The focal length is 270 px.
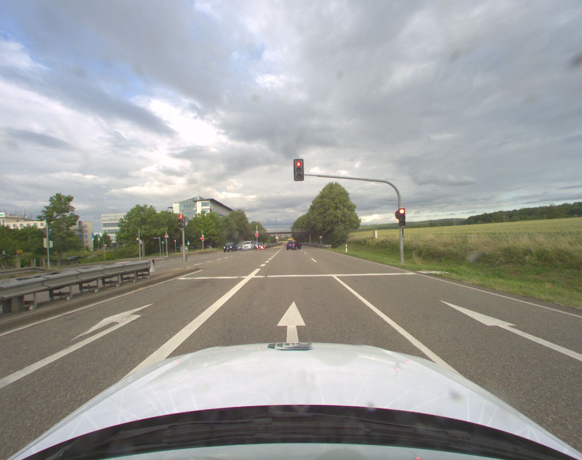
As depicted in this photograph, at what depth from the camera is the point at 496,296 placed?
699 centimetres

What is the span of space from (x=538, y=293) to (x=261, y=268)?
11.7 metres

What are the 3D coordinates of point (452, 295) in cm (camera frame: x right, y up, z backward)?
(427, -171, -723)

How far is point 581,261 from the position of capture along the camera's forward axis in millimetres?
9818

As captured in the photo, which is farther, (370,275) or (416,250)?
(416,250)

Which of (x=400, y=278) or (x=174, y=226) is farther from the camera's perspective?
(x=174, y=226)

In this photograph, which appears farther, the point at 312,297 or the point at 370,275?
the point at 370,275

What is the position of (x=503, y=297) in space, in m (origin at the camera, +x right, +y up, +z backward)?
(5.27, -1.67, -6.82)

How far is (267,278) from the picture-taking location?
36.6ft

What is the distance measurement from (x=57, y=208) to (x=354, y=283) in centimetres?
5795

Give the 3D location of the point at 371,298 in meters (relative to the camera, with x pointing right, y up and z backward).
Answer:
(2.05, -1.74, -6.96)

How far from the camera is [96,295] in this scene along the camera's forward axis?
753 cm

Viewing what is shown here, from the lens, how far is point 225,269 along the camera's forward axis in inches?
617

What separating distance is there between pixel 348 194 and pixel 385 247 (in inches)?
1250

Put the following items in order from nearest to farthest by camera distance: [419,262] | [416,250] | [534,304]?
[534,304], [419,262], [416,250]

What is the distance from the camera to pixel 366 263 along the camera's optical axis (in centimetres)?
1765

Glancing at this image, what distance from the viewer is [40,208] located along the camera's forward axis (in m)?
48.0

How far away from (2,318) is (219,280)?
6.27 metres

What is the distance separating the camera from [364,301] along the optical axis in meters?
6.57

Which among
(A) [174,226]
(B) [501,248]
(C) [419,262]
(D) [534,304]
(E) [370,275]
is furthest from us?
(A) [174,226]

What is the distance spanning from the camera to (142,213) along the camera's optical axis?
57212 mm

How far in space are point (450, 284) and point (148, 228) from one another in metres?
57.5

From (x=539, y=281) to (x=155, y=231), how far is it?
187 ft
